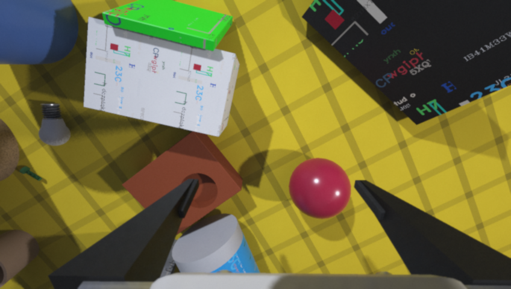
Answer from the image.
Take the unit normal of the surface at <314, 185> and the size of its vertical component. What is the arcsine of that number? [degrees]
About 53°.

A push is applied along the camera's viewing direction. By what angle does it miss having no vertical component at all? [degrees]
About 77°.

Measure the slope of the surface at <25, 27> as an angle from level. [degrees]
About 86°.

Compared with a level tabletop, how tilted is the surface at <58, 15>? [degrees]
About 83°.

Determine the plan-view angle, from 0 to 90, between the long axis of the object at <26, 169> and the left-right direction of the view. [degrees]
About 38°.

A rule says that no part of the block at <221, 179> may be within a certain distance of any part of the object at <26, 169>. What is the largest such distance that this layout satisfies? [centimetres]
About 9.7 cm.

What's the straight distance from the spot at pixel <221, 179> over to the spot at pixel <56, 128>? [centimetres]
About 15.9 cm.

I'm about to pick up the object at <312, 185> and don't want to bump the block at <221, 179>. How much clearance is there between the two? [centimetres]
About 4.6 cm.

